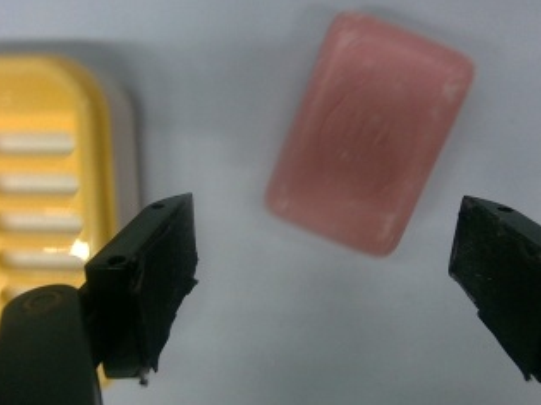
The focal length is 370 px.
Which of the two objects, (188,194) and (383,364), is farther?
(383,364)

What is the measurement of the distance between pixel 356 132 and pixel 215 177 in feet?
0.215

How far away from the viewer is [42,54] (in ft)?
0.522

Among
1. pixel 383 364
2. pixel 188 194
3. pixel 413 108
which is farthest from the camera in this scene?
pixel 383 364

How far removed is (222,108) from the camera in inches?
6.14

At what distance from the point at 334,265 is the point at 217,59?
0.100m

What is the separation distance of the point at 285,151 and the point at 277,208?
0.80 inches

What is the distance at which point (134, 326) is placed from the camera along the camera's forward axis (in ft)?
0.231

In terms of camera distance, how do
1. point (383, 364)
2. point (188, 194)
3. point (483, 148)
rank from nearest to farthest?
point (188, 194), point (483, 148), point (383, 364)

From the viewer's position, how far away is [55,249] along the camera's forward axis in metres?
0.164

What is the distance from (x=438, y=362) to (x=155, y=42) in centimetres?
18.8

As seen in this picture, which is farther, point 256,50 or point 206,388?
point 206,388

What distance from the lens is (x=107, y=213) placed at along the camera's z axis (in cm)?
13.5

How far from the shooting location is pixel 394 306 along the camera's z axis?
0.542ft

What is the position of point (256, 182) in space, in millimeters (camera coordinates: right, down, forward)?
(-6, -8, 160)

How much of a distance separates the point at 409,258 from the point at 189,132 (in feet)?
0.358

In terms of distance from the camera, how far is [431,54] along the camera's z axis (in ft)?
0.386

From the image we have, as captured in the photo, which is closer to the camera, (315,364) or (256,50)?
(256,50)

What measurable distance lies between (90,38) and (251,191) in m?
0.092

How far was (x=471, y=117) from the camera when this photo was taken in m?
0.147

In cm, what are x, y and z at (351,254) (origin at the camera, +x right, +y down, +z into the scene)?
(3.6, 2.3, 16.3)

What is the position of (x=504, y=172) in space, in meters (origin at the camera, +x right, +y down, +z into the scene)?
(0.097, -0.012, 0.150)

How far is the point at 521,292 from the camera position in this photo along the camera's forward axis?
0.073 meters
